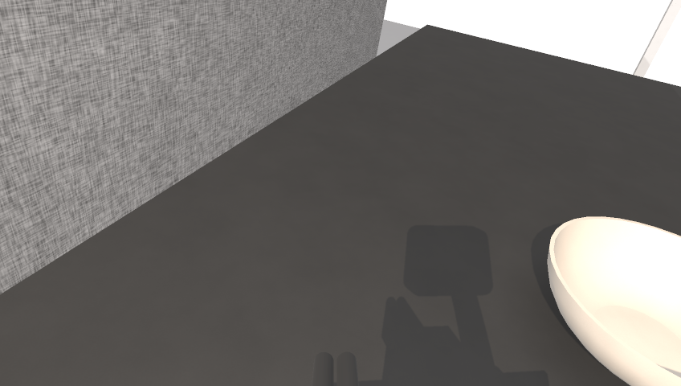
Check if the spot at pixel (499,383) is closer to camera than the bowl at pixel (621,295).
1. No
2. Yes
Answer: 2.
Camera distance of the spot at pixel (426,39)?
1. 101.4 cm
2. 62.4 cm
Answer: 1.
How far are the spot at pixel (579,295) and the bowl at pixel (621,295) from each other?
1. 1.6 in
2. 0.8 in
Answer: 1.
